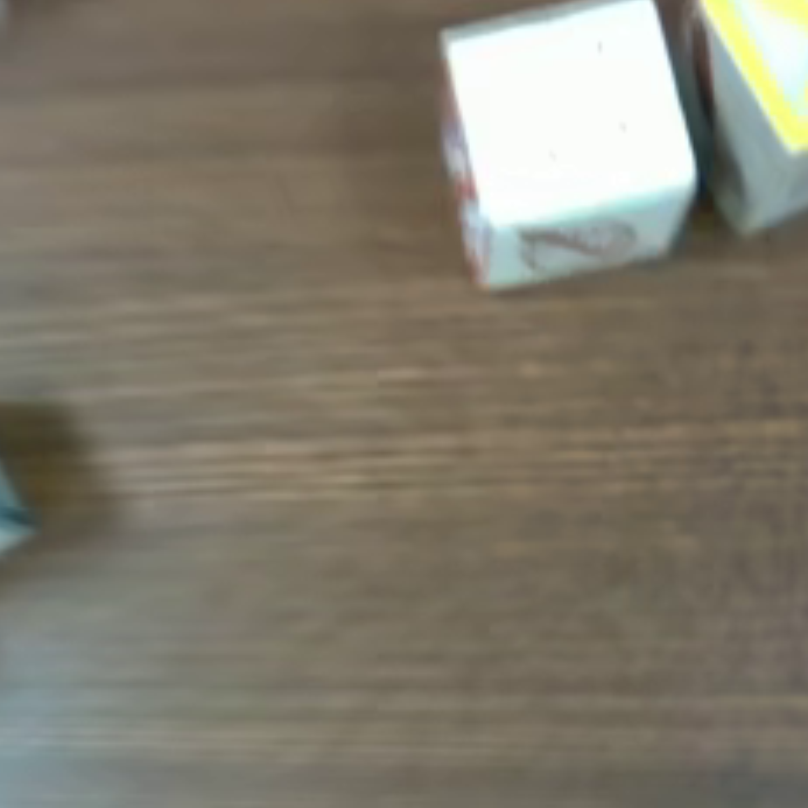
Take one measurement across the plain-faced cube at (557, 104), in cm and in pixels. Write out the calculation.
True size ≈ 4.2 cm
Opposite edges: (537, 12), (595, 272)
Apparent size = √((595 - 537)² + (272 - 12)²) = 266 px
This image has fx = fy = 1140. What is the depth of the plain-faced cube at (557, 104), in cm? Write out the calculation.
Depth = focal length × true size / apparent size = 1140 × 4.2 / 266 = 18.0 cm
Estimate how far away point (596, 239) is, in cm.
18.1
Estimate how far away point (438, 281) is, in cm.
20.0
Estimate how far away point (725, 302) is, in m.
0.19
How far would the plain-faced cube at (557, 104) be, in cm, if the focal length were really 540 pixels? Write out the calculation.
Depth = focal length × true size / apparent size = 540 × 4.2 / 266 = 8.5 cm
